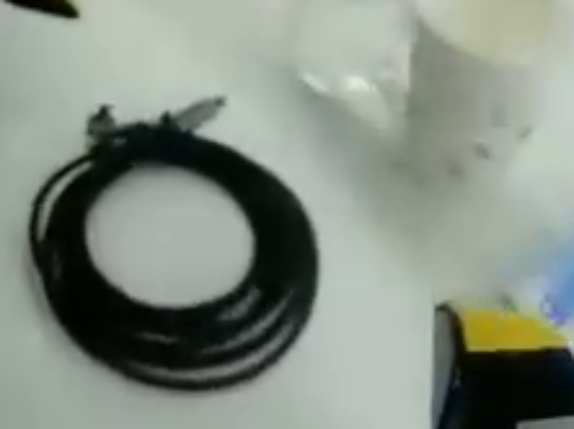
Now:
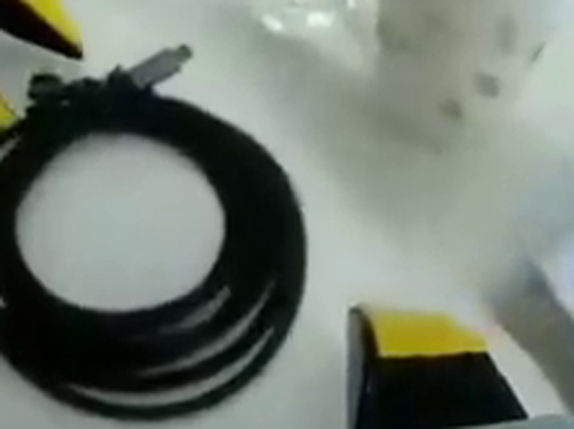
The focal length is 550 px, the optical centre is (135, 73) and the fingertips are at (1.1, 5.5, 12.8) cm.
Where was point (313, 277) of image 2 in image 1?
[322, 293]
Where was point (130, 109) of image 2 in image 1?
[176, 148]
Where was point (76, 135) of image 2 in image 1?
[133, 164]
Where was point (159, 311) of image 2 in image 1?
[195, 308]
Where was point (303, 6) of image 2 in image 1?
[345, 71]
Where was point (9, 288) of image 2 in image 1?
[71, 277]
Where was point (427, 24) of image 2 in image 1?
[443, 102]
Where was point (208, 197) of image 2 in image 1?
[240, 222]
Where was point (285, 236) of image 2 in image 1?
[302, 259]
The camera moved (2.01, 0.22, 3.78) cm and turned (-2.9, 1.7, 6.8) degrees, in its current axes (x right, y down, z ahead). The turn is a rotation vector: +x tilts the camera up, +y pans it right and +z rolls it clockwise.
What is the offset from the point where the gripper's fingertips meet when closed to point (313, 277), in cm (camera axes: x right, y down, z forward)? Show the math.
Same point in image 1: (322, 293)
Lens distortion: too large to triangulate
Estimated depth ≈ 14.4 cm
Right of the camera ≈ 5.1 cm
Down from the camera ≈ 5.9 cm
Offset = (right, down, depth) - fingertips = (5.1, 5.9, 14.4) - (1.1, 5.5, 12.8) = (4.0, 0.4, 1.6) cm
Between the fingers? no
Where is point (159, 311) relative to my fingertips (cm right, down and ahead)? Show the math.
Same point in image 1: (195, 308)
Lens distortion: too large to triangulate
Estimated depth ≈ 13.7 cm
Right of the camera ≈ 0.6 cm
Down from the camera ≈ 6.4 cm
Offset = (right, down, depth) - fingertips = (0.6, 6.4, 13.7) - (1.1, 5.5, 12.8) = (-0.5, 0.9, 0.9) cm
Between the fingers? maybe
